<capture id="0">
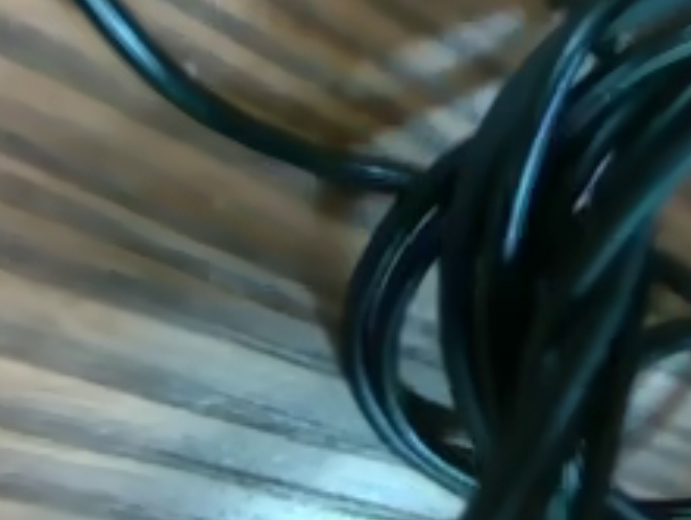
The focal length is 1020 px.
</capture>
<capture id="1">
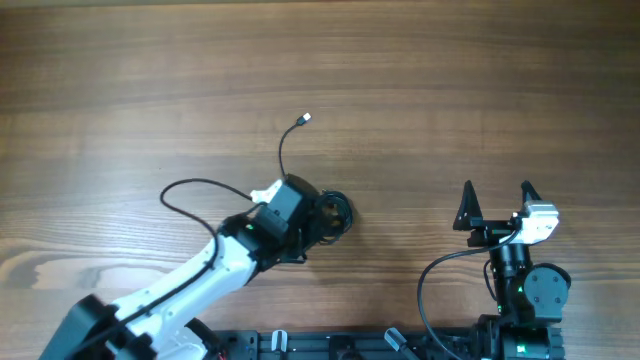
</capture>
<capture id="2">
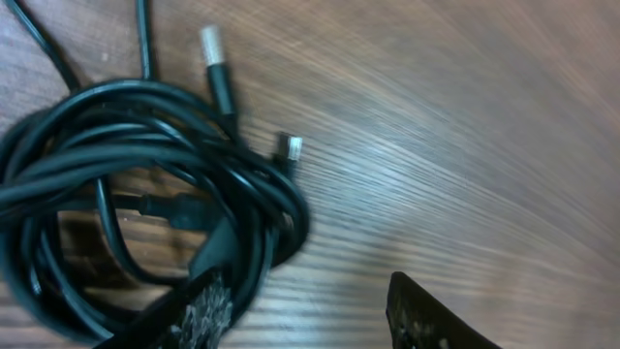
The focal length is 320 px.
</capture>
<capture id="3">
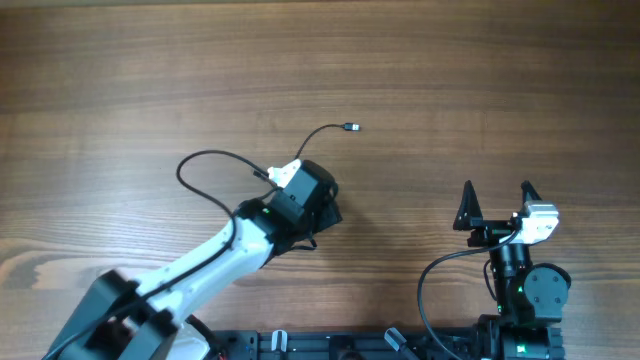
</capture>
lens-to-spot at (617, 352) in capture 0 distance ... 10 centimetres
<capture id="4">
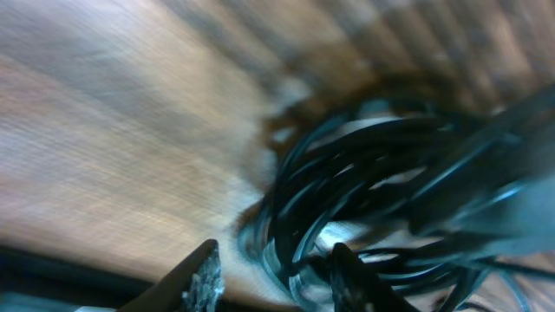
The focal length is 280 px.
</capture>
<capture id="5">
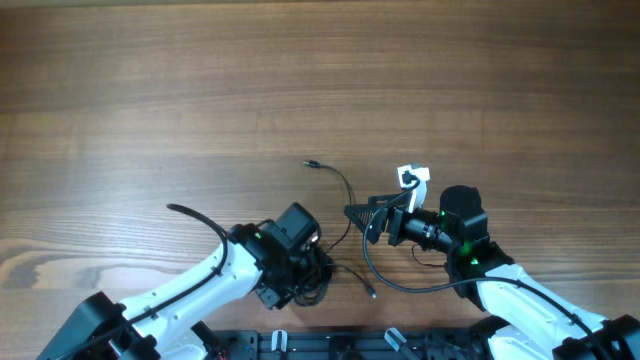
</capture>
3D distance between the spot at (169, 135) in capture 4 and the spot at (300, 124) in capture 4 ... 4 centimetres
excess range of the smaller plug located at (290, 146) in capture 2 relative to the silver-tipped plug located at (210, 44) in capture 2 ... 2 centimetres
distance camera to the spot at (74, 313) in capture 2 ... 10 centimetres
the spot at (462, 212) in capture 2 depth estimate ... 19 centimetres
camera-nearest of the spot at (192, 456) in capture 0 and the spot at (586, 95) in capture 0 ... the spot at (586, 95) in capture 0
